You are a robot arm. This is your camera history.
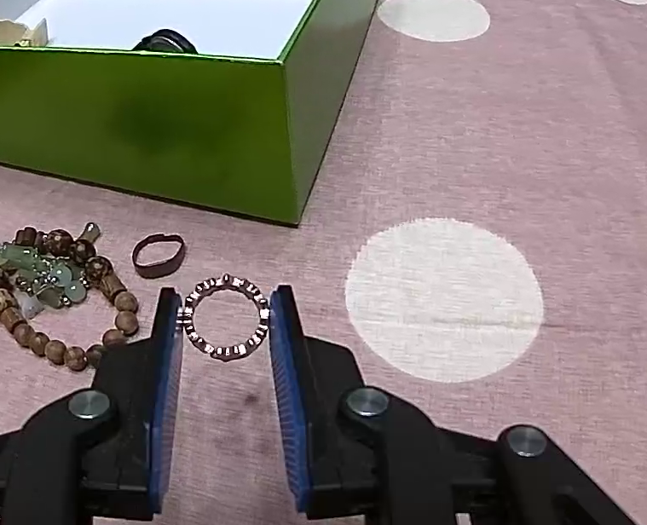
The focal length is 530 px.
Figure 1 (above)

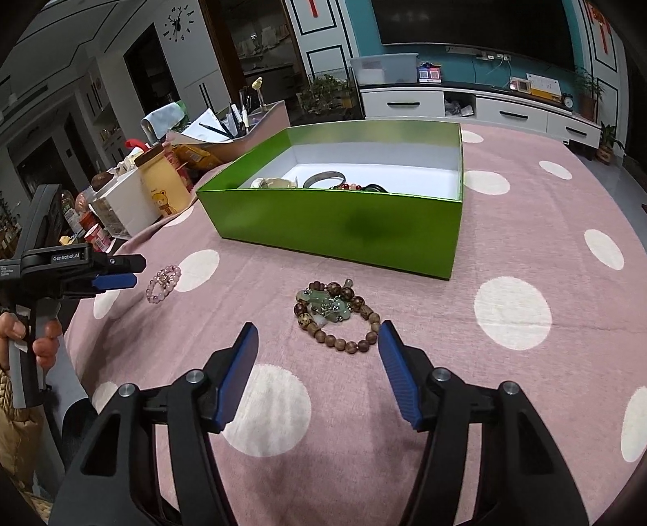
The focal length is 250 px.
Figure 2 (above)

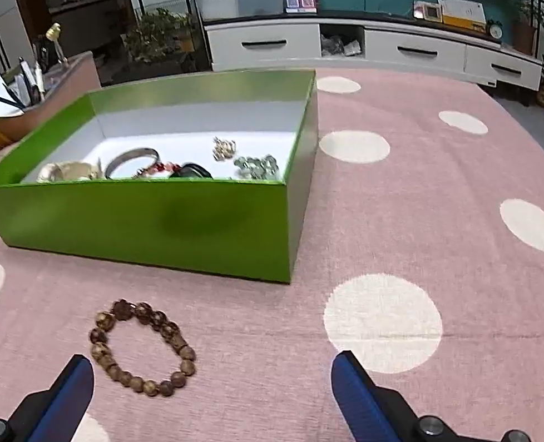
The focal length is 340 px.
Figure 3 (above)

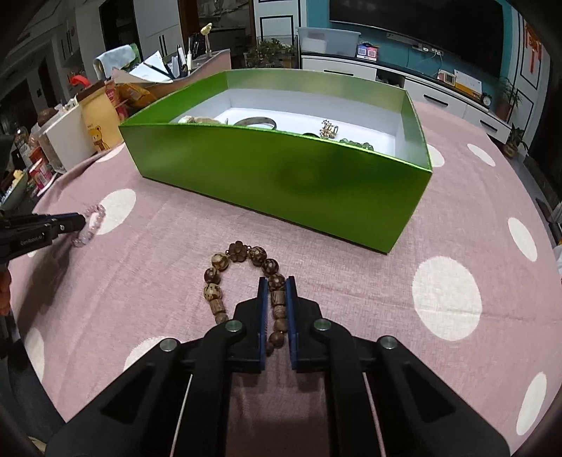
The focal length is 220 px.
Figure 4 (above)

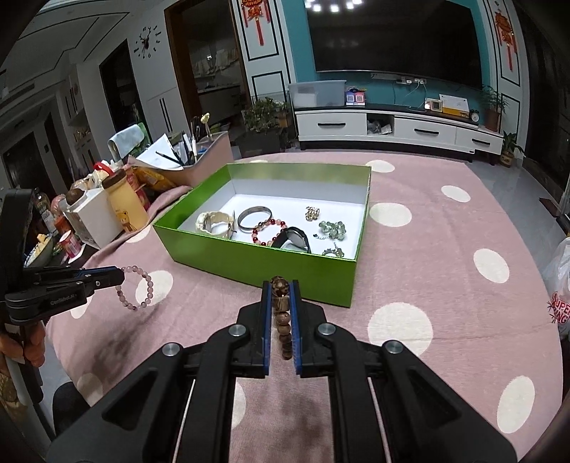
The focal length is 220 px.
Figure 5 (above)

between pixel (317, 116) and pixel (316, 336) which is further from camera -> pixel (317, 116)
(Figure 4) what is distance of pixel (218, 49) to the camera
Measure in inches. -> 91.1
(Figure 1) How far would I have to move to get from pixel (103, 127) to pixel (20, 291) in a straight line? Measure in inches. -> 2.8
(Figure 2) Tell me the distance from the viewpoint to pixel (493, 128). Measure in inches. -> 15.8
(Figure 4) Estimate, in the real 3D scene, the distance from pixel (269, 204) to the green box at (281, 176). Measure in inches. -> 1.2
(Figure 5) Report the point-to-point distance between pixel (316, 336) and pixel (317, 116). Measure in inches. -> 73.8
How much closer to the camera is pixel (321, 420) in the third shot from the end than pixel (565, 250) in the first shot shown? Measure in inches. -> 2.0
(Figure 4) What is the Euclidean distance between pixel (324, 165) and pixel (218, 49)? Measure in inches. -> 140.3
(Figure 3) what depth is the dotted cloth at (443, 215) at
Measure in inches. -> 9.9
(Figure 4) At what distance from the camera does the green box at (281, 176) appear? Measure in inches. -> 5.1
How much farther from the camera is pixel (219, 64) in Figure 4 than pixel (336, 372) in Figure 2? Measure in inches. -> 9.2
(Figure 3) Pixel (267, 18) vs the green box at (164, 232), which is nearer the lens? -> green box at (164, 232)
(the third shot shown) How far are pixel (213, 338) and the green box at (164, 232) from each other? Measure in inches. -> 2.7
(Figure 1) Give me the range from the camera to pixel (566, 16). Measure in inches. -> 11.9
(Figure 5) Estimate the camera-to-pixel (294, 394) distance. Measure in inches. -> 6.1
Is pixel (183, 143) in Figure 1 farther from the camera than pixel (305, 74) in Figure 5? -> No.
